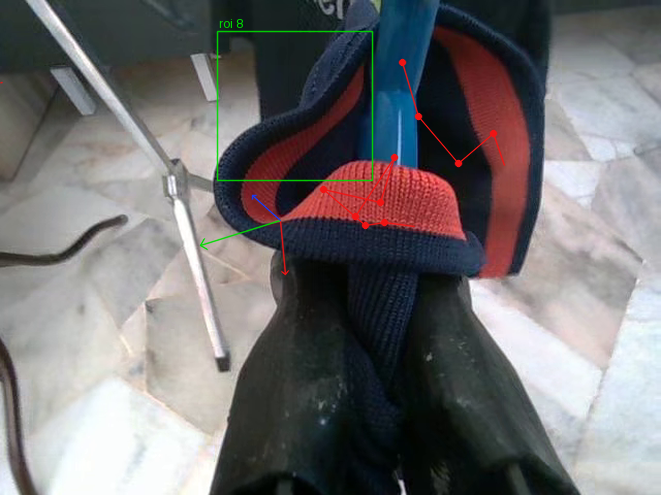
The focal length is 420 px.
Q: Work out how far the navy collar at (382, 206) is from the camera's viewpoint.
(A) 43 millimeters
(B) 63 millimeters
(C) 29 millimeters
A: B
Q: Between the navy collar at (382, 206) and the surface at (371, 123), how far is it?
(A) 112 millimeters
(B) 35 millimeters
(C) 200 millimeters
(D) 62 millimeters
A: B
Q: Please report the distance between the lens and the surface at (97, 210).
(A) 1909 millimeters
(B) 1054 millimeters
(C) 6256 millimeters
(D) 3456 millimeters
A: B
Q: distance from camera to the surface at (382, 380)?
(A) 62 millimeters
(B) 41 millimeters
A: A
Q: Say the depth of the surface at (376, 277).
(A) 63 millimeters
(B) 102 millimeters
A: A
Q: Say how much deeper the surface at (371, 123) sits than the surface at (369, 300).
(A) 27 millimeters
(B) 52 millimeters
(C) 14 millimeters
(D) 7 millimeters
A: A
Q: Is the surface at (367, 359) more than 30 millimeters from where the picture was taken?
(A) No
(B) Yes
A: B
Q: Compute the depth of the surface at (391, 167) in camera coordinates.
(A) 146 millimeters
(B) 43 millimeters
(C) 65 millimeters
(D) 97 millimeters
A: C
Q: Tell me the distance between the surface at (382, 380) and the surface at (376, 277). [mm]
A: 15 millimeters
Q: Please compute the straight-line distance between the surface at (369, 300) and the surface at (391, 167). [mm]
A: 21 millimeters
